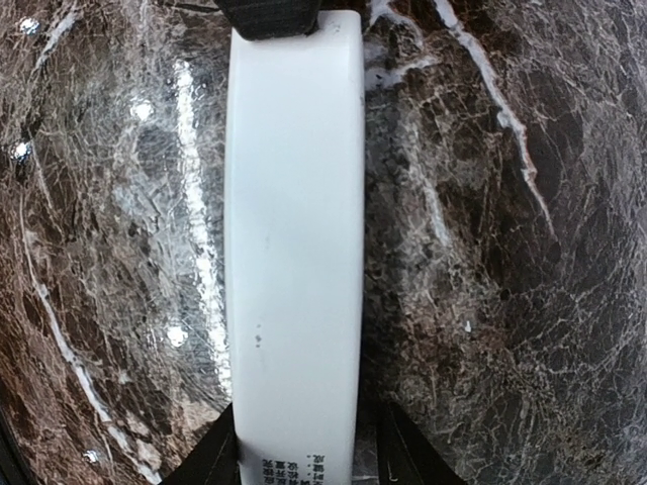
Question: Is the spot at pixel (339,440) nearer to the point the photo was taken from than the spot at pixel (75,245)? Answer yes or no.
Answer: yes

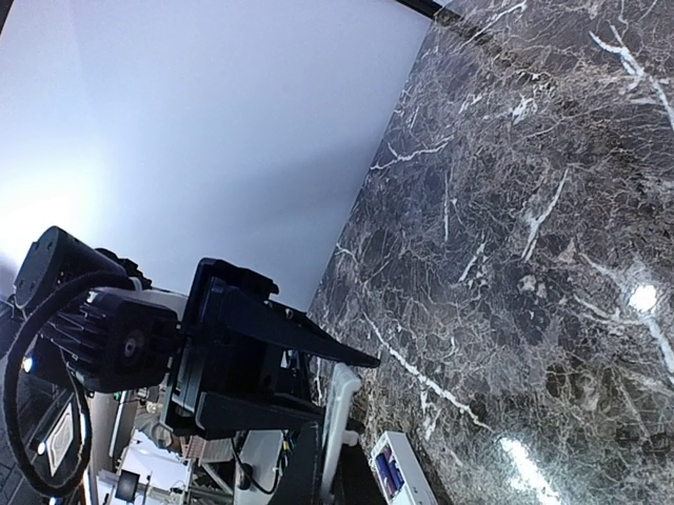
Question: Is the spot at pixel (241,122) nearer to the point the photo was taken from than the spot at pixel (441,217)? Answer yes or no.
Answer: no

